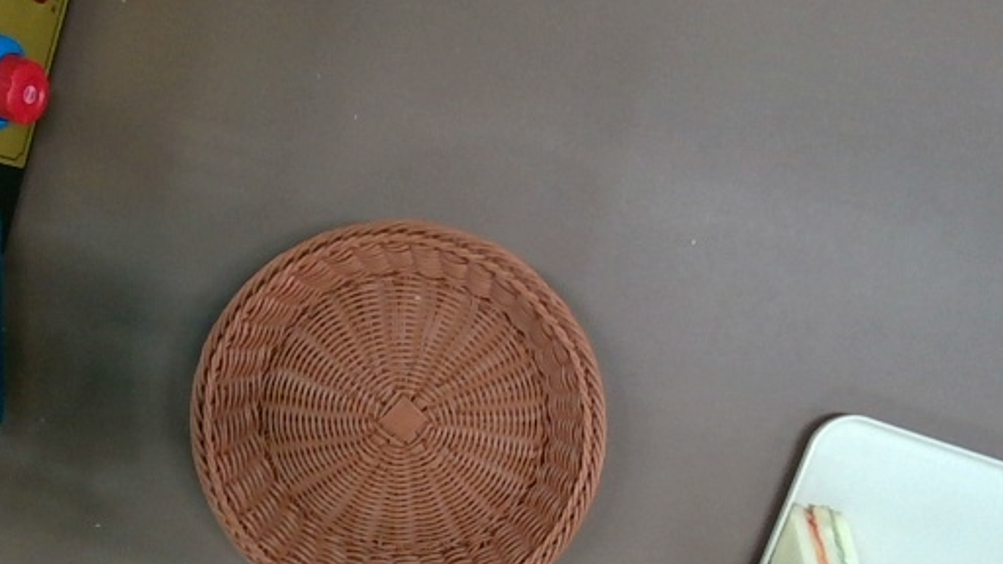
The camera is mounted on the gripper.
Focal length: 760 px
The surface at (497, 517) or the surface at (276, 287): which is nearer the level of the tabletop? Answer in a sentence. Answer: It's the surface at (497, 517).
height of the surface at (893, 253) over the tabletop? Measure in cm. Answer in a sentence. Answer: Its height is 0 cm.
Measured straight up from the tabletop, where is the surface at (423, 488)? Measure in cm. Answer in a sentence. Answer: Its height is 2 cm.
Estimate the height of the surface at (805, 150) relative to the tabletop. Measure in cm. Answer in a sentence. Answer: It's 0 cm up.
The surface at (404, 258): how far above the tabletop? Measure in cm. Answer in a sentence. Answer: It's 3 cm up.
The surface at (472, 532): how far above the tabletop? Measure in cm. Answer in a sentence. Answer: Its height is 2 cm.
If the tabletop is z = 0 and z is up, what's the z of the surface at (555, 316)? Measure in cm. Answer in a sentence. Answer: It's 5 cm up.
